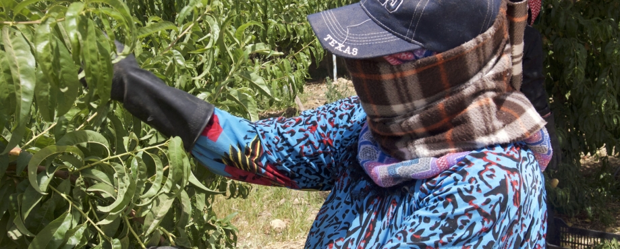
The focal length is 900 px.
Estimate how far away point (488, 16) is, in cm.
113.8
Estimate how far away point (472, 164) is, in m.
1.146
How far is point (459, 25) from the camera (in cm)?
113.0
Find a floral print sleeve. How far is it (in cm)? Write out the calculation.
Location: (282, 146)
Edge pixels: (195, 156), (357, 135)
Size in the image = √((357 - 195)² + (156 - 135)²) = 163 px
Real size ≈ 25.0 cm
Distance from the camera = focal length × real size / size in the image = 900 × 25.0 / 163 = 138.0 cm
